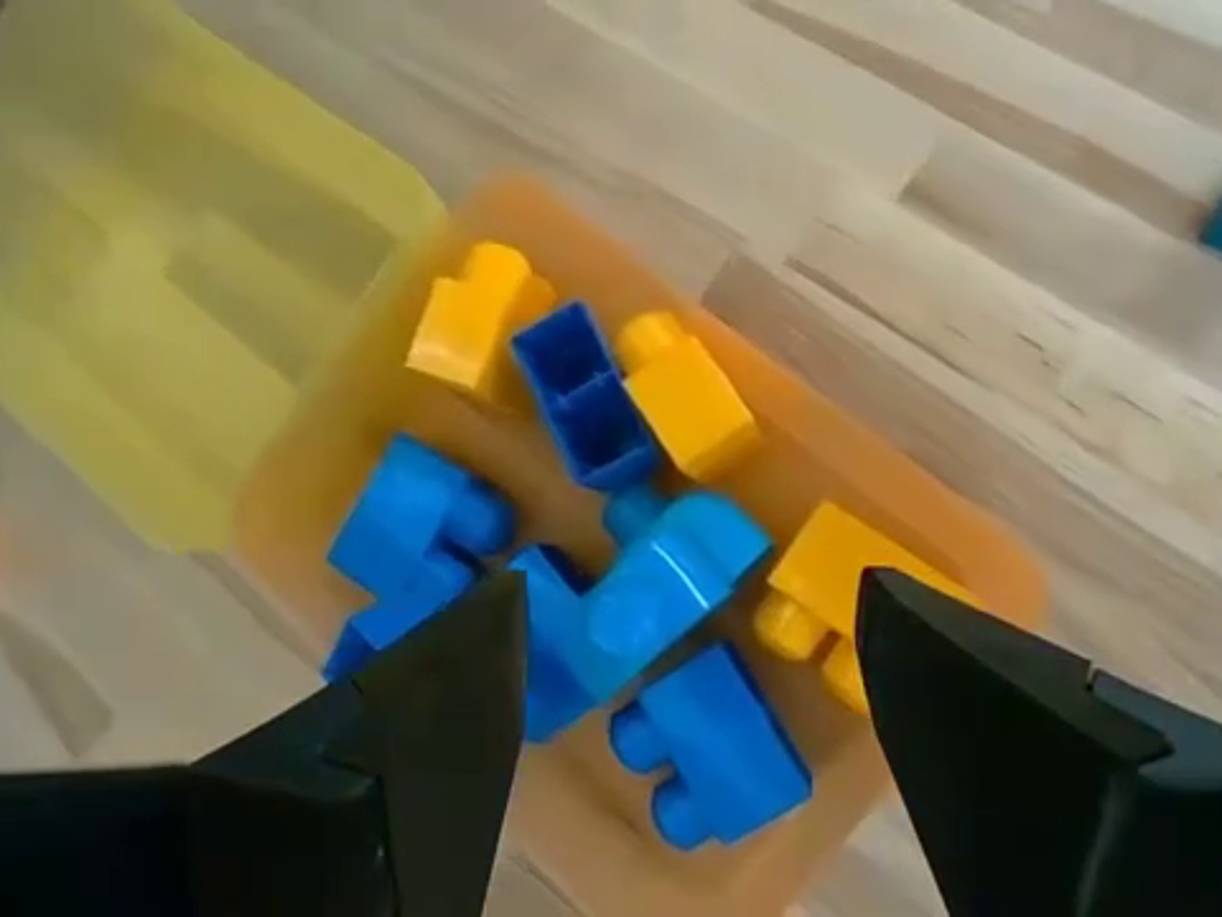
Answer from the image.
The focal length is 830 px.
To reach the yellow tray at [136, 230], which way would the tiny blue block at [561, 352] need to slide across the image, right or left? left
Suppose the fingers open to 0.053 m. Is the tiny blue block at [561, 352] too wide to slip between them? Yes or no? No
